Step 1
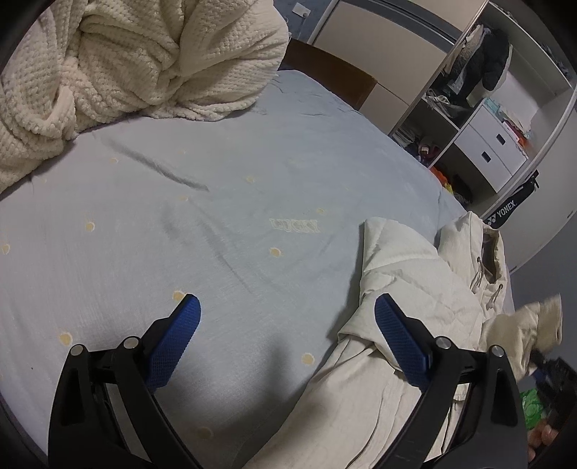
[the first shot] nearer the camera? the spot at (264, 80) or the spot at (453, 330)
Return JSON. {"value": "spot at (453, 330)"}
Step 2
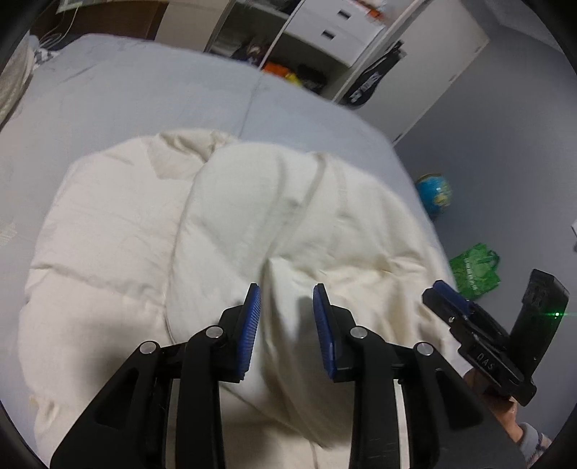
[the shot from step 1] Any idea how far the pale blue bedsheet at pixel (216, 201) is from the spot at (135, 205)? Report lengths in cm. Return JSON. {"value_cm": 10.1}
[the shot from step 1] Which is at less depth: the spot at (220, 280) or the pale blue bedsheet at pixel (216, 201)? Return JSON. {"value": "spot at (220, 280)"}
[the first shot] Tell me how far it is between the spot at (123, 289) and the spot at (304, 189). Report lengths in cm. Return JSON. {"value_cm": 29.4}
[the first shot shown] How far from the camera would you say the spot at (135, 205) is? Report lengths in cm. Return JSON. {"value_cm": 20.6}
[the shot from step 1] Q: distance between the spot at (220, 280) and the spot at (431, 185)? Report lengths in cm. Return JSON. {"value_cm": 82.4}
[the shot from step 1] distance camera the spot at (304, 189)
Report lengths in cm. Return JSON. {"value_cm": 35.6}
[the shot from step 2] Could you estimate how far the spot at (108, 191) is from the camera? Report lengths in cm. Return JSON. {"value_cm": 13.1}
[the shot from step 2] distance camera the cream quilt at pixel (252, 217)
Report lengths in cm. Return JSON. {"value_cm": 14.9}
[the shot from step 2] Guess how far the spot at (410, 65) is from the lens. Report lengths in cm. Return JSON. {"value_cm": 131.0}
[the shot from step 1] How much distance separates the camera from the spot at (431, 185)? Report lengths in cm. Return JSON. {"value_cm": 70.6}
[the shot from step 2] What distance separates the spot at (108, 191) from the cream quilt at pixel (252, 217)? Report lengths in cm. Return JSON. {"value_cm": 12.3}
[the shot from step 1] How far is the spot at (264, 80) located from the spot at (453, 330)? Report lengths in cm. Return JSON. {"value_cm": 59.9}
